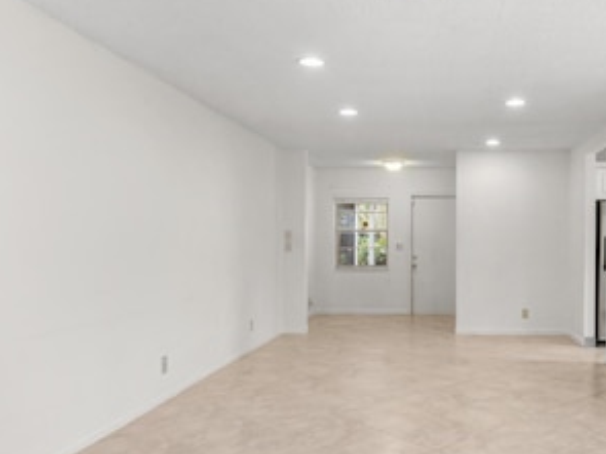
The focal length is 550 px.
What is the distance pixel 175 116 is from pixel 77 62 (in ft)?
3.94

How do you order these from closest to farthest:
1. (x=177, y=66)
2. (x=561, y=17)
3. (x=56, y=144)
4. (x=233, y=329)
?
(x=561, y=17), (x=56, y=144), (x=177, y=66), (x=233, y=329)

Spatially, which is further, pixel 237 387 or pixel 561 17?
pixel 237 387

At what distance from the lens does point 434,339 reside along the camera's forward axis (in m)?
6.84

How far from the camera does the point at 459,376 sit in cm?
491

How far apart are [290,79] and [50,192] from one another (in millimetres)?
1789

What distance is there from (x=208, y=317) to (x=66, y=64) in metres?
2.62

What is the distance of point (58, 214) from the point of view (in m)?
3.53

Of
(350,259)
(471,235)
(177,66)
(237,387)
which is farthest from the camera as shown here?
(350,259)

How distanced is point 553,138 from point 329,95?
3.11 m

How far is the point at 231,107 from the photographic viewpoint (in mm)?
5440

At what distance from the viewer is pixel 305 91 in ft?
15.2

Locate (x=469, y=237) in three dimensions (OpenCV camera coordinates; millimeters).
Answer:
(2327, 142, 7272)

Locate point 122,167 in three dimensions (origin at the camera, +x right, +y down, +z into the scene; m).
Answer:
(-1.15, -0.39, 4.13)

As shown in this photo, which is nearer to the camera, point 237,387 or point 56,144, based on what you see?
point 56,144

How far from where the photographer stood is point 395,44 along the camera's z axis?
3355 millimetres

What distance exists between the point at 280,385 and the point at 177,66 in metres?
2.72

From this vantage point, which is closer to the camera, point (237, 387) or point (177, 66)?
point (177, 66)

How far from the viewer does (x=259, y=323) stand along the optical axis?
6868 millimetres

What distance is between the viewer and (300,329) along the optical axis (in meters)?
7.72

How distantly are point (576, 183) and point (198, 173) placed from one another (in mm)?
4544

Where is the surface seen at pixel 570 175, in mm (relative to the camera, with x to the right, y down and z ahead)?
(3640, -714, 6844)

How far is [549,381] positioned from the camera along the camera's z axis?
4554 millimetres
